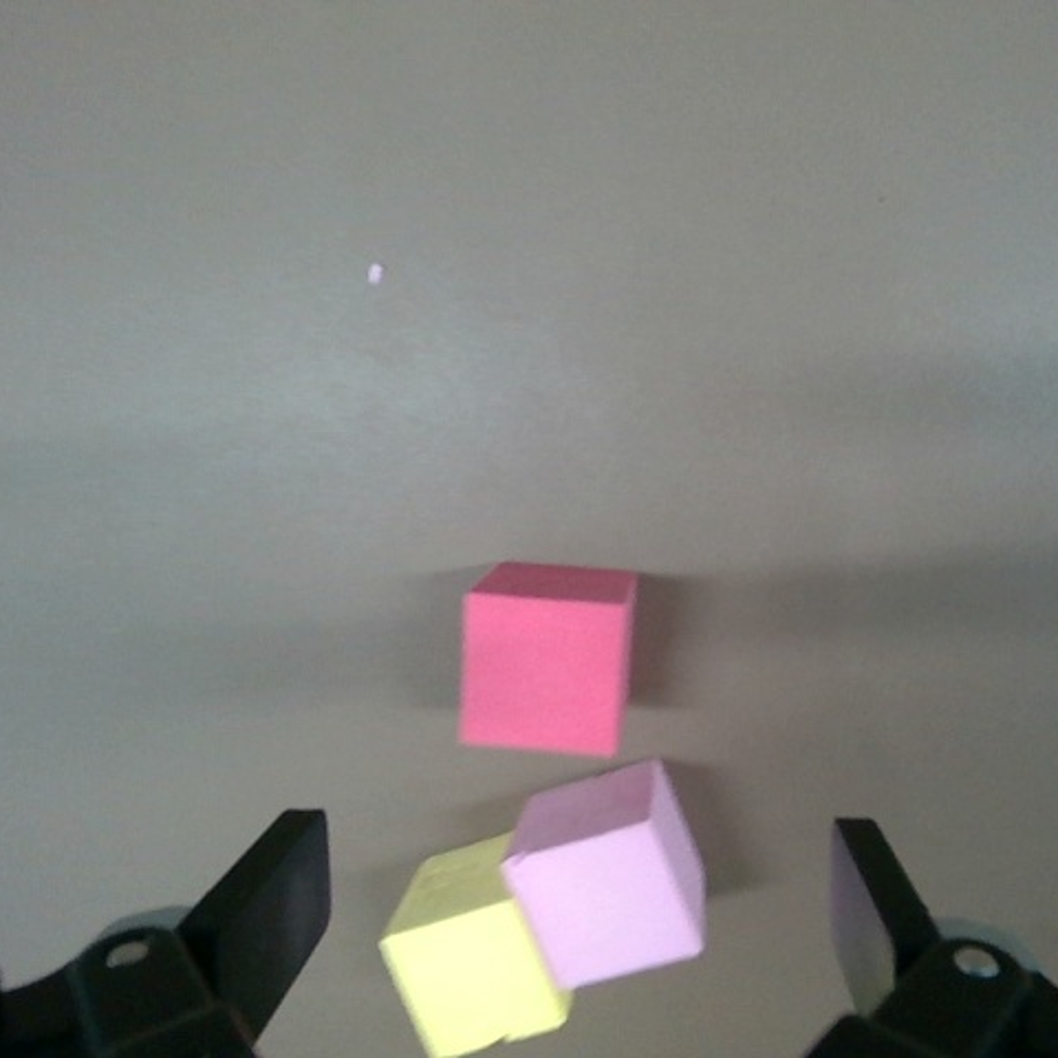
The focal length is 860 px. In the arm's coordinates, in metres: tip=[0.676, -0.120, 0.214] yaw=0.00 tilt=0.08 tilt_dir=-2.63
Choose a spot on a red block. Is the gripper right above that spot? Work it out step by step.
Red block: pixel (547, 655)
Going straight down, the gripper lands at: (647, 616)
Offset right in the image ≈ -0.034 m
Offset up in the image ≈ -0.001 m
Image right, in the arm's axes = (cos(yaw), sin(yaw)) = (cos(0.00), sin(0.00)) = (1.000, 0.000)
Image up, in the arm's axes = (-sin(yaw), cos(yaw)) = (0.000, 1.000)
Move = offset right * image right + offset up * image up = -0.034 * (1.000, 0.000) + (-0.001) * (0.000, 1.000) = (-0.034, -0.001) m
Target = tip + move = (0.676, -0.120) + (-0.034, -0.001) = (0.642, -0.121) m
Distance to move = sqrt((-0.034)^2 + (-0.001)^2) = 0.034 m
Lined up (within 0.02 m)? 0.034 >= 0.02, so no
